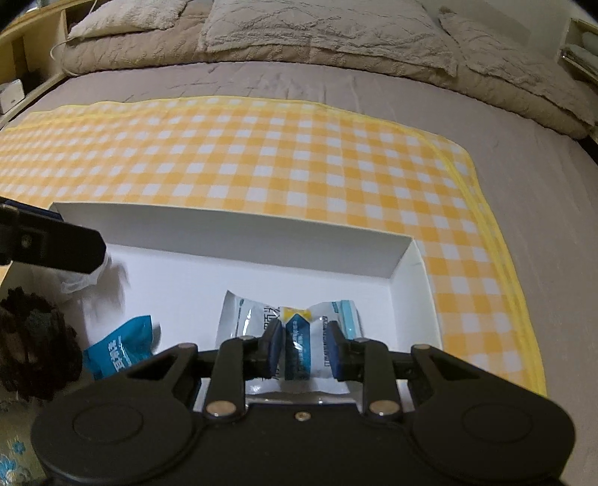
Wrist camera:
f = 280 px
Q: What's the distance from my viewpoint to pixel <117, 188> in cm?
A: ~25.2 centimetres.
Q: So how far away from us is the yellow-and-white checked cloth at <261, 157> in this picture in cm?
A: ~29.5 centimetres.
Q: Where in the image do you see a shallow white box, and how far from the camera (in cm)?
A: <239, 228>, 19.0 centimetres
